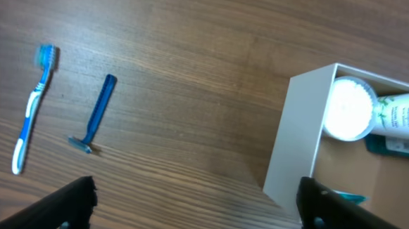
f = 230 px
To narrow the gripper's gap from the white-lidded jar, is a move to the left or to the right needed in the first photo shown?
right

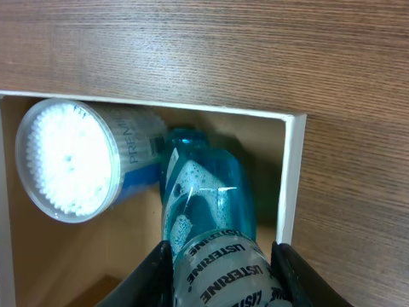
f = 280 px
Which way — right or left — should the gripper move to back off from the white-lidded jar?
right

